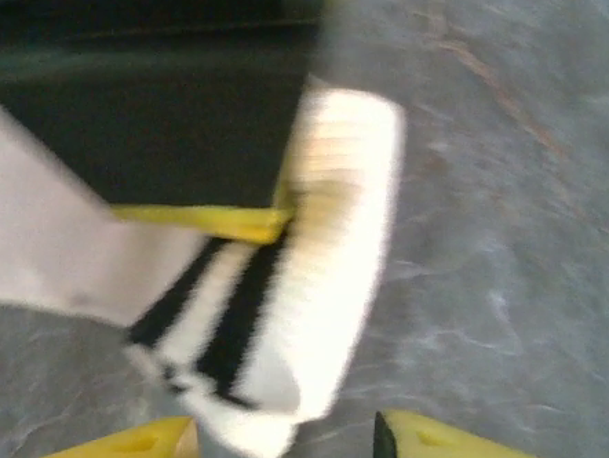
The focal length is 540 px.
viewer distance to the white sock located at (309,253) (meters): 0.115
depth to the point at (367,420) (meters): 0.121
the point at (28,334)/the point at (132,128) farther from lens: point at (28,334)
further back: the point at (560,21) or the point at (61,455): point at (560,21)
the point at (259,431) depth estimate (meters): 0.112
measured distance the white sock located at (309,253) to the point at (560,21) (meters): 0.101
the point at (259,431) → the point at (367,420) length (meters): 0.025
